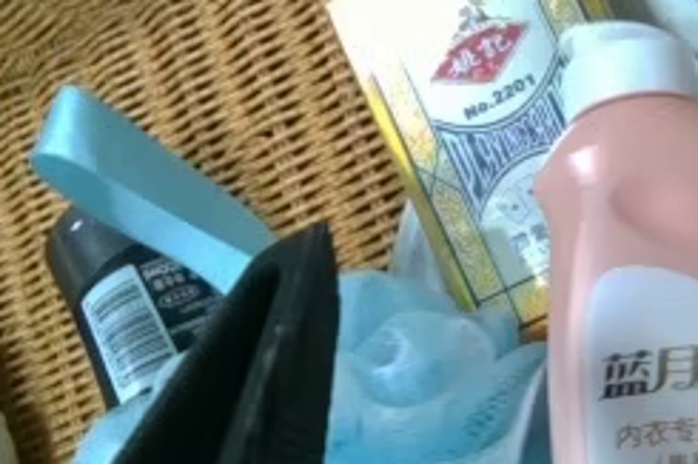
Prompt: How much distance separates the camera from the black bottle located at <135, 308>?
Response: 263 millimetres.

